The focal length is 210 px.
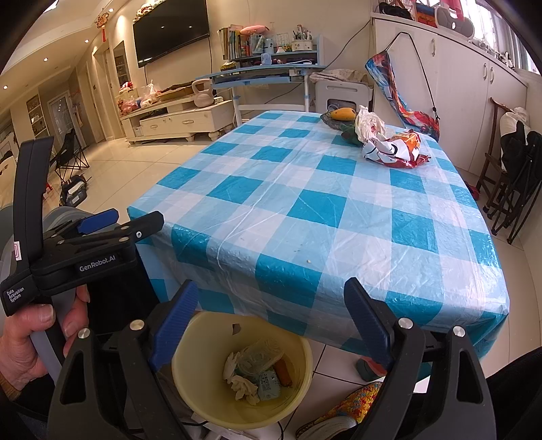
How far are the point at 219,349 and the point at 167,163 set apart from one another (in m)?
1.511

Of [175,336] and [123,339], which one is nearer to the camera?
[123,339]

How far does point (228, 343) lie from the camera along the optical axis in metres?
0.410

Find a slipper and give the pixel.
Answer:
(342,410)

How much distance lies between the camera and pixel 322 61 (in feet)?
3.628

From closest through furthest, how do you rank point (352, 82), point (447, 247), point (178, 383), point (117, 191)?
point (447, 247) → point (178, 383) → point (352, 82) → point (117, 191)

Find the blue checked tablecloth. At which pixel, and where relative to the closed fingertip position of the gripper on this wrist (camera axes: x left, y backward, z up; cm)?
[305,210], offset (-3.6, -9.6, 5.5)

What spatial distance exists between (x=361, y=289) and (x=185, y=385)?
31.9cm

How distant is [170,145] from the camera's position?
5.855 ft

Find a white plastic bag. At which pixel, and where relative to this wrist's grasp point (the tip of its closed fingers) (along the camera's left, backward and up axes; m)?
[368,125], offset (-0.172, -0.182, 0.217)

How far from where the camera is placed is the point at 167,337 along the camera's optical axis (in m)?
0.071

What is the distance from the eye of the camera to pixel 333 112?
0.460 metres

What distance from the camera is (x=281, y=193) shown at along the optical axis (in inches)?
9.90

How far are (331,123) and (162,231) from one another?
0.430 meters

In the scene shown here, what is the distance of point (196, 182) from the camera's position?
0.287 m

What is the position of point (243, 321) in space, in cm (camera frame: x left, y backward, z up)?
(5.6, -39.5, -19.4)

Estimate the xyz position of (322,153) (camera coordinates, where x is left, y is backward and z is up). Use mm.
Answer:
(-88, -331, 125)

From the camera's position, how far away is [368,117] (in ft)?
1.031

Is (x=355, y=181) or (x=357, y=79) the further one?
(x=357, y=79)

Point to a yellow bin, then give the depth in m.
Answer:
(244, 403), 0.366 m

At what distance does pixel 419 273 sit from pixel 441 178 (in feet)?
0.744
